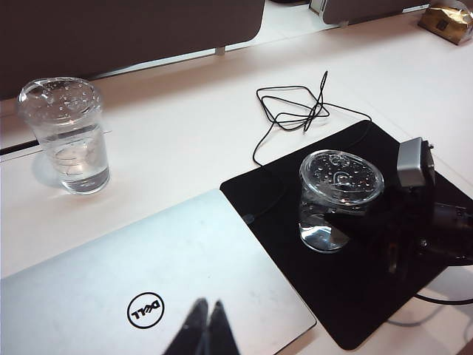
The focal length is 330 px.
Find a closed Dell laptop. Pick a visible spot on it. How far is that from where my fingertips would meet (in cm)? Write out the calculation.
Where the fingertips would meet: at (209, 313), depth ≈ 9.5 cm
Closed Dell laptop: at (140, 296), depth ≈ 39.0 cm
Ahead = object depth − fingertip depth = 39.0 − 9.5 = 29.5 cm
Right of the fingertips ≈ -10.9 cm
Down from the fingertips ≈ 9.9 cm
Distance = √(ahead² + right² + down²) = √(29.5² + (-10.9)² + 9.9²) = 33.0 cm
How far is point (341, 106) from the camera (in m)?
0.711
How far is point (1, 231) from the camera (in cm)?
44.1
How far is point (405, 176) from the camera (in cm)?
35.7
